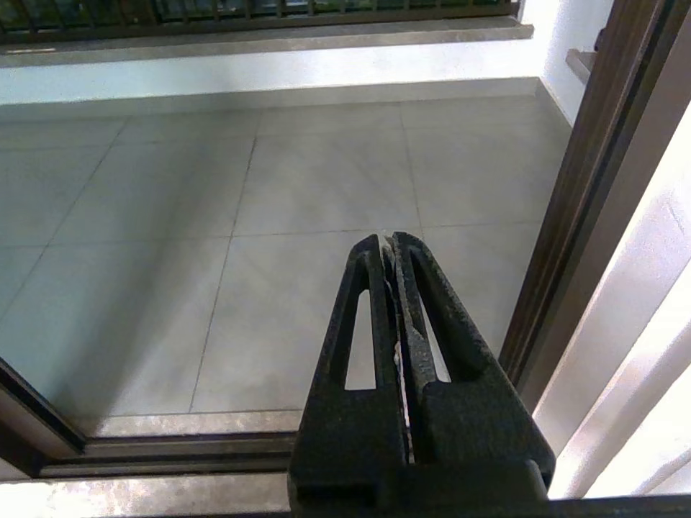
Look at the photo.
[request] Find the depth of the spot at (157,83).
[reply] 2.03 meters.
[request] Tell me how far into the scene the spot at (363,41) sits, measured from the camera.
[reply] 1.91 meters.
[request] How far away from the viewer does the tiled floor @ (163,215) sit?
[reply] 1.52 meters.
